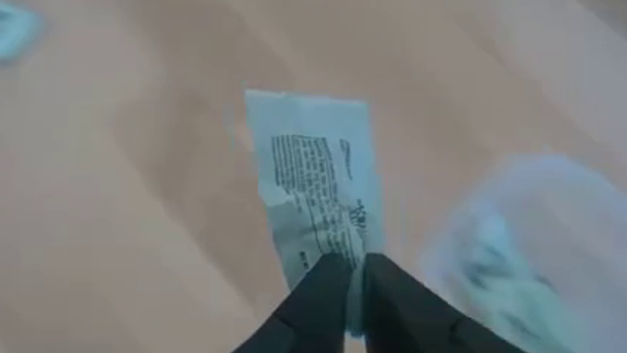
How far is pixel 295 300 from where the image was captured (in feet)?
0.262

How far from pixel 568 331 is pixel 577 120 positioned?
0.114 meters

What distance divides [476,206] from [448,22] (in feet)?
0.372

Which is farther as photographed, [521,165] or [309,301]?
[521,165]

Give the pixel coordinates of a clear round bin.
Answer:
[558,255]

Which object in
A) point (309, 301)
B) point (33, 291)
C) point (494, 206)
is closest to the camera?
point (309, 301)

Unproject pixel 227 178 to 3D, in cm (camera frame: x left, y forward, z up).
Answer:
(4.3, 24.0, -0.1)

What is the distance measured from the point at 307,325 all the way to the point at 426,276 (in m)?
0.166

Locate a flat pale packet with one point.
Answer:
[316, 190]

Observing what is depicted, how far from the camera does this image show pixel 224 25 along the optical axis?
0.909 ft

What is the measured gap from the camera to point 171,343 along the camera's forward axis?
207 millimetres

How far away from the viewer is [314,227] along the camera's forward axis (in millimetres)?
112

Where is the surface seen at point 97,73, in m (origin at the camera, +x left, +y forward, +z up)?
(0.116, 0.260, 0.055)

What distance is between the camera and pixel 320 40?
0.277 metres

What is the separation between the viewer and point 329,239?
0.364 ft

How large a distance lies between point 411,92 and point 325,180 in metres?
0.166

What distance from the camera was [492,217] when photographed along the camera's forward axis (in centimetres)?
24.0

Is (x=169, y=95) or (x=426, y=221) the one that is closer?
(x=426, y=221)

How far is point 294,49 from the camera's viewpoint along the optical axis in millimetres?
273
